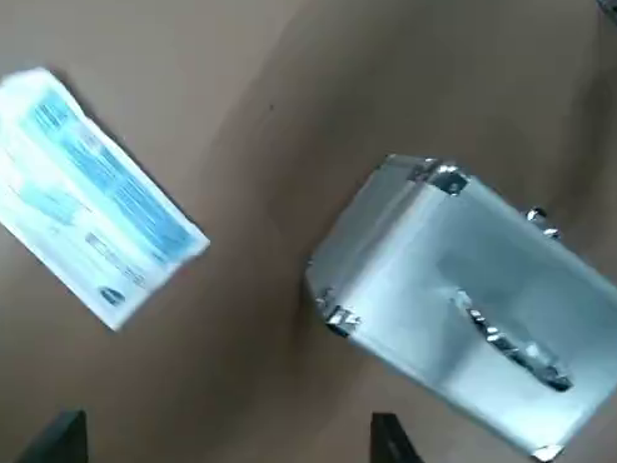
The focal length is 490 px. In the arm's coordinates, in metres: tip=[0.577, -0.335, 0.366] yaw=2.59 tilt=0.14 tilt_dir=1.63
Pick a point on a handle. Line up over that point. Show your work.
Handle: at (543, 364)
Going straight down, the gripper lands at: (227, 228)
Offset right in the image ≈ 0.254 m
Offset up in the image ≈ -0.090 m
Image right, in the arm's axes = (cos(yaw), sin(yaw)) = (cos(2.59), sin(2.59)) = (-0.852, 0.524)
Image up, in the arm's axes = (-sin(yaw), cos(yaw)) = (-0.524, -0.852)
Move = offset right × image right + offset up × image up = 0.254 × (-0.852, 0.524) + (-0.090) × (-0.524, -0.852) = (-0.169, 0.210) m
New position = tip + move = (0.577, -0.335) + (-0.169, 0.210) = (0.408, -0.125) m
Length of the move = √((-0.169)² + 0.210²) = 0.270 m
Lined up before the move (within 0.02 m)? 0.270 ≥ 0.02, so no
